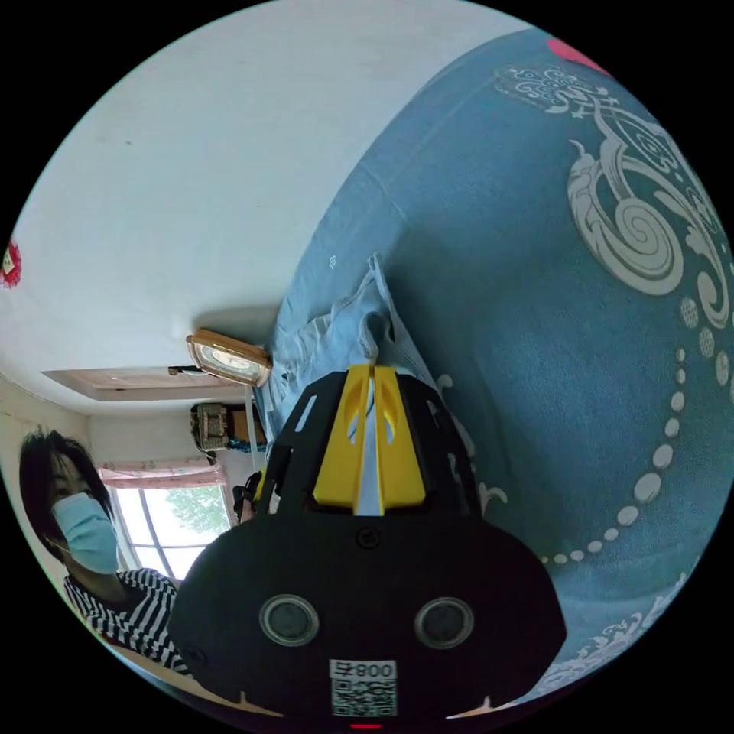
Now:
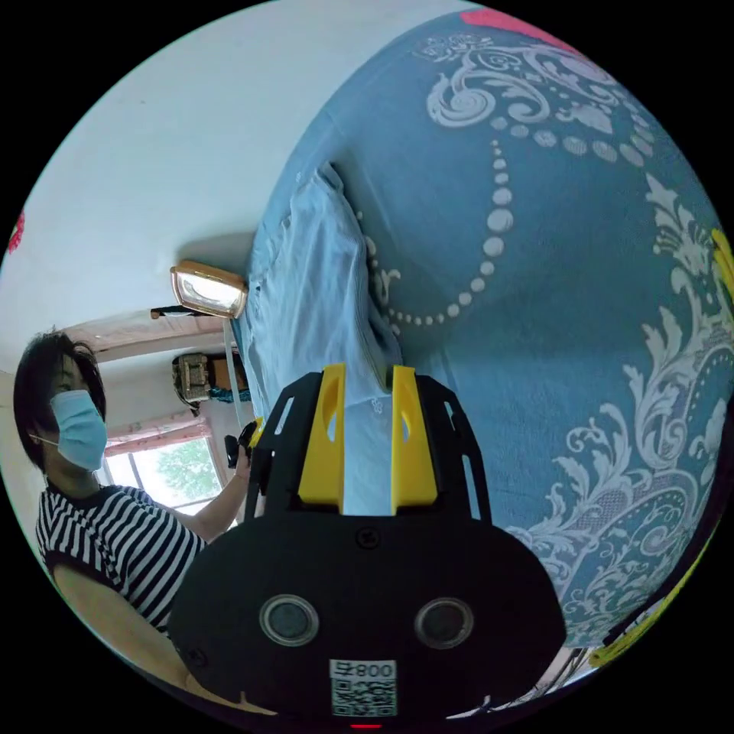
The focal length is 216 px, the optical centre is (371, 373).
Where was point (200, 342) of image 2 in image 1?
[220, 393]
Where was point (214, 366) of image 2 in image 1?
[233, 418]
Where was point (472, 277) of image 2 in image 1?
[588, 540]
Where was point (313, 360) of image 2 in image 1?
hidden
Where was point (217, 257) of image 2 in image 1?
[238, 327]
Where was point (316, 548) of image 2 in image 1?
on the gripper
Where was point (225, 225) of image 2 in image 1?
[246, 298]
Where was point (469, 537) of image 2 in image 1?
on the gripper
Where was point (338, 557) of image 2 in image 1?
on the gripper
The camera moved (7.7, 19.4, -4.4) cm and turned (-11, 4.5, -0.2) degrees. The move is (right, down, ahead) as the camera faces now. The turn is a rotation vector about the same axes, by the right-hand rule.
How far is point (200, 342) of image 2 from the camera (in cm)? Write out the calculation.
Match in image 1: (220, 393)
Lens distortion: too large to triangulate
Depth ~ 202.3 cm
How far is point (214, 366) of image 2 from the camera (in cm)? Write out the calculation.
Match in image 1: (233, 418)
Lens distortion: too large to triangulate
Depth ~ 240.3 cm
